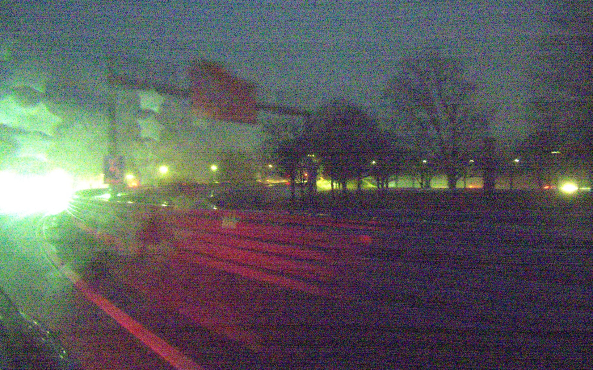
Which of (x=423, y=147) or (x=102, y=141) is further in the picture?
(x=423, y=147)

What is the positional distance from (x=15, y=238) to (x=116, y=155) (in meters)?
4.97

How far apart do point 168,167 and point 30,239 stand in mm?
5844

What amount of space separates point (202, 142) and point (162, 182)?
3.21 metres

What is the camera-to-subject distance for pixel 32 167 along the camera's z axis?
142 feet

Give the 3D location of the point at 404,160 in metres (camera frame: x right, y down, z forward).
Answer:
(14.69, -3.01, 40.14)

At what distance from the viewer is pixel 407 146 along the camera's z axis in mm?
41149

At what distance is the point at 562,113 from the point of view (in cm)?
1830

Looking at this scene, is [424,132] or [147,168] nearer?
[147,168]

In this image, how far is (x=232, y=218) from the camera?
8336 millimetres

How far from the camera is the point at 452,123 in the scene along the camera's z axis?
37684 mm

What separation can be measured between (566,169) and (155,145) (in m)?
23.0

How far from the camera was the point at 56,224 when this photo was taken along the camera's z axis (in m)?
13.2

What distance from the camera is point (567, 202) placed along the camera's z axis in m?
34.0

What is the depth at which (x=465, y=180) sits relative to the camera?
26040mm

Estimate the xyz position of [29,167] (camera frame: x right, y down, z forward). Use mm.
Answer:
(-35955, -2205, 42226)

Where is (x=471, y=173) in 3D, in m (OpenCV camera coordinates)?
(15.38, -0.87, 26.35)

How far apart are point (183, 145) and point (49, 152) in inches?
222

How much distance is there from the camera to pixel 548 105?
61.2 ft

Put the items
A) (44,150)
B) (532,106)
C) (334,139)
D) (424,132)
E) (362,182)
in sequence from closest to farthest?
(44,150)
(532,106)
(334,139)
(362,182)
(424,132)

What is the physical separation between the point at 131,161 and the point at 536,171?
23.0 metres

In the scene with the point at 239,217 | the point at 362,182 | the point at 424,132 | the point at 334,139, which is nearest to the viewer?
the point at 239,217

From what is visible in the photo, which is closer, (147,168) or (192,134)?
(147,168)
